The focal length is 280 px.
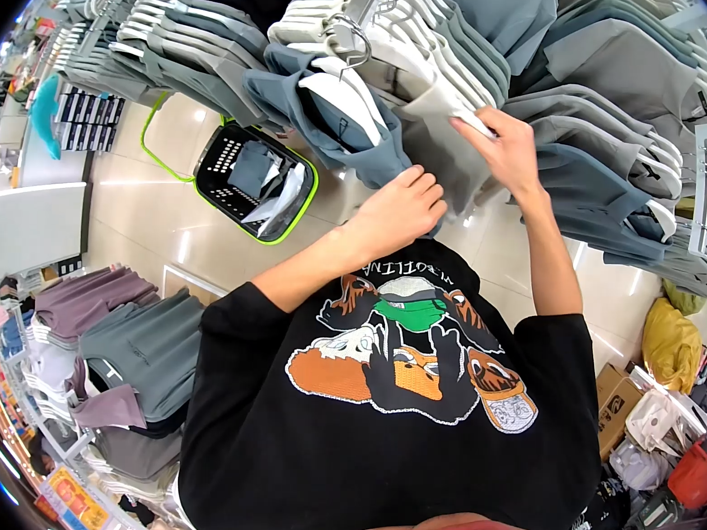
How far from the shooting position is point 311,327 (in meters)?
0.322

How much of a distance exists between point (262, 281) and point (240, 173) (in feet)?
3.261

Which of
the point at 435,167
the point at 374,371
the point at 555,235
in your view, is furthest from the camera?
the point at 435,167

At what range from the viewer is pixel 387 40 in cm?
21.2

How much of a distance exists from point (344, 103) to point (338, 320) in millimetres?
263

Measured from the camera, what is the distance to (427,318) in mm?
310

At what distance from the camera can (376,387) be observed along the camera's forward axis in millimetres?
219

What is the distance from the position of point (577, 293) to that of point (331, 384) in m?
0.356

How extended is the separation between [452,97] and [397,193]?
0.135m

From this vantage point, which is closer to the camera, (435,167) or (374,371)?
(374,371)

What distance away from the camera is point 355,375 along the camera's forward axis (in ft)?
0.783

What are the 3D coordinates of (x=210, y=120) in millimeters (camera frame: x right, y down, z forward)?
(-943, -932, 1454)

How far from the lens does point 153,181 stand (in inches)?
55.11

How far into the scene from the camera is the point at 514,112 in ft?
1.527

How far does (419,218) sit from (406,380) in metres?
0.193

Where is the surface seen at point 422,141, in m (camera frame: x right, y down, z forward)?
(0.114, -0.207, 0.425)

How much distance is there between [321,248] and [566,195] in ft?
1.801

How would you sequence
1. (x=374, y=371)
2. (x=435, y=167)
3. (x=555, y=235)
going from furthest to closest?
1. (x=435, y=167)
2. (x=555, y=235)
3. (x=374, y=371)

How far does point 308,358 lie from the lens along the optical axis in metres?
0.264

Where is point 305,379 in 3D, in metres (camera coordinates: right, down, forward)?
(-0.044, 0.103, 0.234)

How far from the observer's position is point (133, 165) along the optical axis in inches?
54.56

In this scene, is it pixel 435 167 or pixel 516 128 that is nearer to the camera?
pixel 516 128
